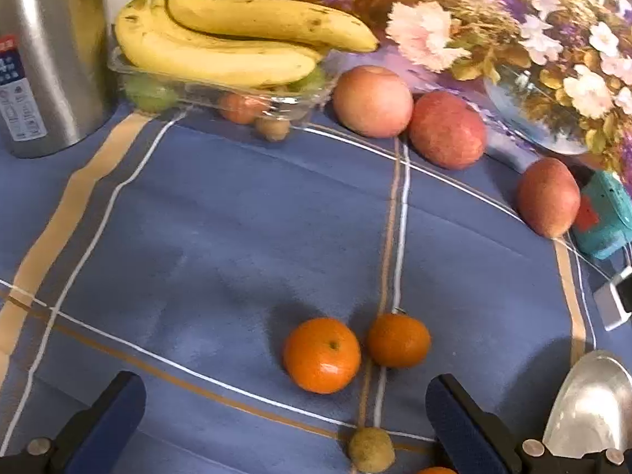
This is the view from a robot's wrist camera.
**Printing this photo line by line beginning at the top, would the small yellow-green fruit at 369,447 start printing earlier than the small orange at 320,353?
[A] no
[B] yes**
A

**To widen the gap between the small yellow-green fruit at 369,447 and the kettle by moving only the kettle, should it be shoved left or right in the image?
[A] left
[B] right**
A

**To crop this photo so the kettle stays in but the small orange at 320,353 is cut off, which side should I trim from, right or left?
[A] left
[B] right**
B

